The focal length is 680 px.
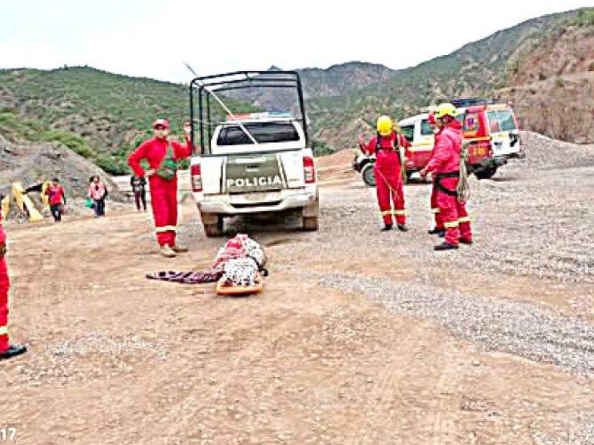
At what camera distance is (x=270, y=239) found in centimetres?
1045

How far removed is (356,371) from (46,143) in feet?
93.4

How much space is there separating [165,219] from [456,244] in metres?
4.02

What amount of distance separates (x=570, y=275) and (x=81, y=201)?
67.1ft

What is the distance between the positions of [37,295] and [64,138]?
3487 centimetres

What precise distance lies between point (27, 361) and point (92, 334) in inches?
26.1

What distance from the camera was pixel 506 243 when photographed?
8.66 metres

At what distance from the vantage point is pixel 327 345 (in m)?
4.94

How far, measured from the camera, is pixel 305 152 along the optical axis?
10.1 m

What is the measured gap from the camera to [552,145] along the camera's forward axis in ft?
90.6

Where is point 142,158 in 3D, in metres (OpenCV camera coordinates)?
(-2.17, -0.89, 9.53)

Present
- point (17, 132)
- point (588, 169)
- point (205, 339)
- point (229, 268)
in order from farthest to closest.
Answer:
point (17, 132) > point (588, 169) > point (229, 268) > point (205, 339)

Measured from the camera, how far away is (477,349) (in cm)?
472

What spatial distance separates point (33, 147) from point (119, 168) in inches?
673

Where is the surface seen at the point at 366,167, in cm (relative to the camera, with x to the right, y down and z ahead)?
(220, -175, 2127)

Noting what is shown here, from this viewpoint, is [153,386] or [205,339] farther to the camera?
[205,339]

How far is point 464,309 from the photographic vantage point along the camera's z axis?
5.73 m

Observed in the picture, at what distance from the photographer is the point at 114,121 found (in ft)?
224

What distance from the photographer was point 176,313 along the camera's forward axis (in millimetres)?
6100

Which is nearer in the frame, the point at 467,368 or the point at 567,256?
the point at 467,368

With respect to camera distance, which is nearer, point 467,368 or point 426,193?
point 467,368

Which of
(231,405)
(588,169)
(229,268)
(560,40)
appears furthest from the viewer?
(560,40)

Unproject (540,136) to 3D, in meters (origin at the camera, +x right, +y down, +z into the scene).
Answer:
(10.42, -3.70, 28.75)
